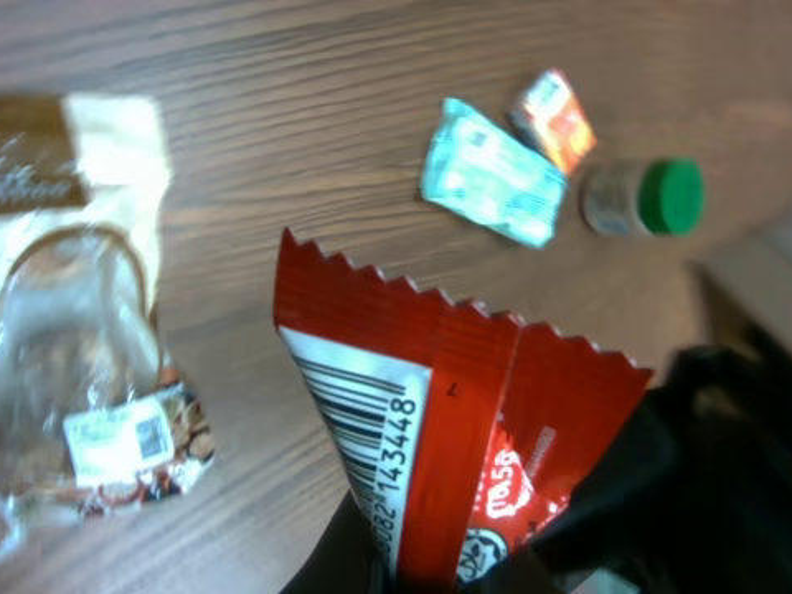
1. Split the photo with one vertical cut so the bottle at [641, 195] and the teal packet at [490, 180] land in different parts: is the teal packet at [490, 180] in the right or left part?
left
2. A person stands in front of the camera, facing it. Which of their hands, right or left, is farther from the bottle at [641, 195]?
right
